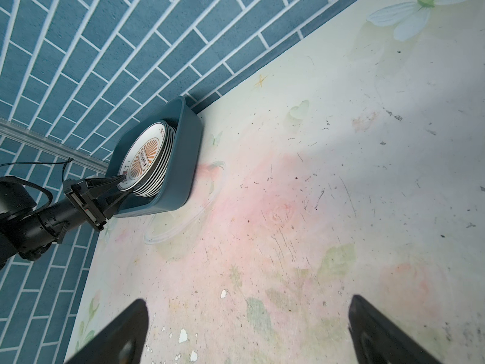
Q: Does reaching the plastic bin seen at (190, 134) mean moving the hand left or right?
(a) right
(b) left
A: (b) left
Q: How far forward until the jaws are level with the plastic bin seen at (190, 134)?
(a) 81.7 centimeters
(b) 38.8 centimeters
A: (b) 38.8 centimeters
